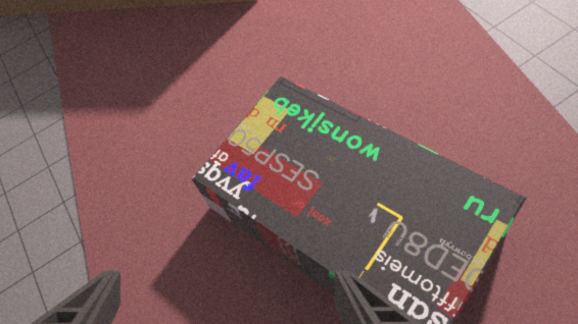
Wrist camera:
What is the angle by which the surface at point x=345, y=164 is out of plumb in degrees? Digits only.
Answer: 90
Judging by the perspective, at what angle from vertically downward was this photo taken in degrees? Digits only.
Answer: 30
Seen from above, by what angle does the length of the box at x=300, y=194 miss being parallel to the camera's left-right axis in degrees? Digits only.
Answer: 37
